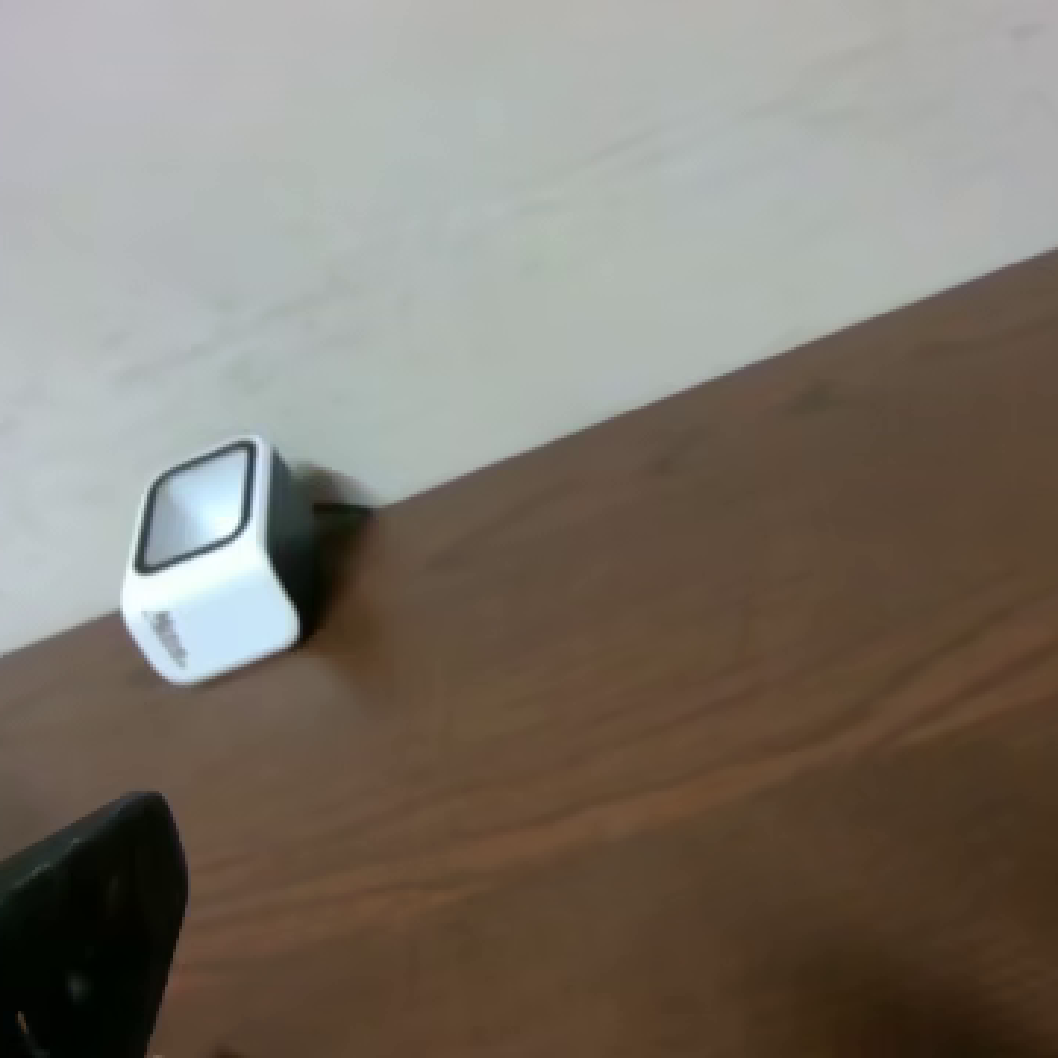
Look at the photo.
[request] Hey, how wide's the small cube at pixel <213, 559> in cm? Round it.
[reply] 12 centimeters
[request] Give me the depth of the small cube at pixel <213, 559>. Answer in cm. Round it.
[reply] 50 centimeters
